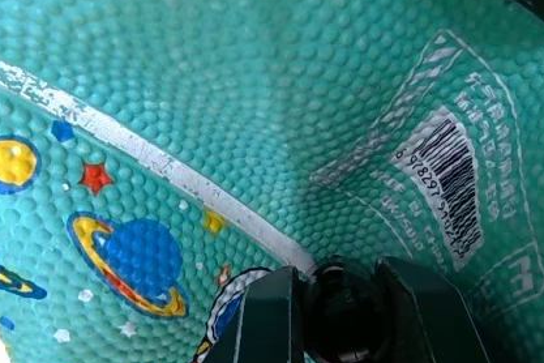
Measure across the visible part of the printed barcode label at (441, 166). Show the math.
Real size ≈ 2.1 cm
Endpoints: (418, 126), (484, 239)
Size in the image = √((484 − 418)² + (239 − 126)²) = 131 px
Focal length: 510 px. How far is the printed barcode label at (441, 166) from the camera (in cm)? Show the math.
Depth = focal length × real size ÷ size in the image = 510 × 2.1 ÷ 131 = 8.2 cm
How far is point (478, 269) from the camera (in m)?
0.080
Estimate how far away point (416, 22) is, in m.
0.071
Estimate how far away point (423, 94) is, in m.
0.080
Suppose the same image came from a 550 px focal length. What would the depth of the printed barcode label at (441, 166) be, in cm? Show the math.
Depth = focal length × real size ÷ size in the image = 550 × 2.1 ÷ 131 = 8.8 cm
